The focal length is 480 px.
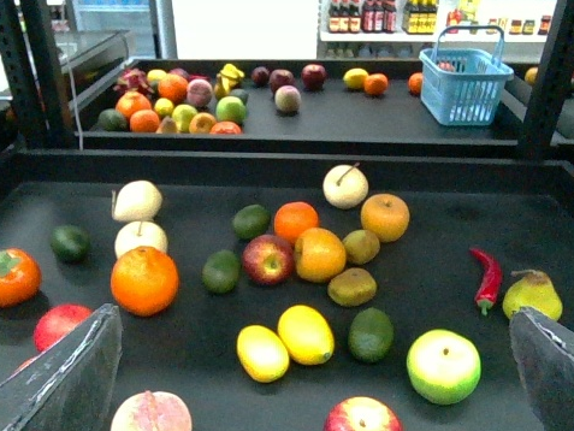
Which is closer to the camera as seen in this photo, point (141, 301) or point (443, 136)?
point (141, 301)

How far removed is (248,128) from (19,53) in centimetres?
62.9

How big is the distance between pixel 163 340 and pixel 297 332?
19.3cm

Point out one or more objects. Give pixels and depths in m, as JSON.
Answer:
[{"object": "green apple", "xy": [442, 366], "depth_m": 0.559}, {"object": "pear", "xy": [534, 294], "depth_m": 0.667}]

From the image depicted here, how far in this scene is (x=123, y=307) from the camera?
71.3 centimetres

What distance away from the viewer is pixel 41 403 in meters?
0.07

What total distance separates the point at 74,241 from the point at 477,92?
1089 mm

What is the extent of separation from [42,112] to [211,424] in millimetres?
806

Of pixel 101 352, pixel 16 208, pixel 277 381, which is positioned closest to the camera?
pixel 101 352

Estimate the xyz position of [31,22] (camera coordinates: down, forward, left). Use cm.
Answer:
(-38.9, 94.1, 51.3)

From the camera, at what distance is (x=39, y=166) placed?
1052 mm

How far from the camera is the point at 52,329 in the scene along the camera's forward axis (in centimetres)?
58.0

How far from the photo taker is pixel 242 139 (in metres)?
1.16

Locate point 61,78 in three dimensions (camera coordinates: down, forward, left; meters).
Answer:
(-0.299, 1.027, 0.491)

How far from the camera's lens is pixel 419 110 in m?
1.51

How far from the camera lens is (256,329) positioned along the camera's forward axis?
62.7 cm

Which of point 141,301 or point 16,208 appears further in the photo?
point 16,208

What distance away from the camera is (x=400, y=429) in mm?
490
